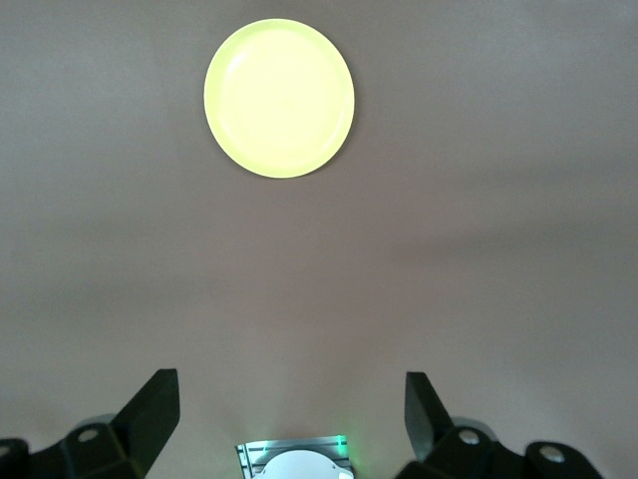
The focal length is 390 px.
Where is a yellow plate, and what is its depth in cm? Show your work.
Pixel: (277, 87)
Endpoints: (279, 19), (279, 177)
Apparent size = 177 - 19 = 158 px
Real size ≈ 18.5 cm
Distance from the camera = focal length · real size / apparent size = 390 · 18.5 / 158 = 45.7 cm
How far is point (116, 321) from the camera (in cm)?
58.8
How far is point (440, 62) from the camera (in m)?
0.470
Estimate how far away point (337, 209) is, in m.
0.530
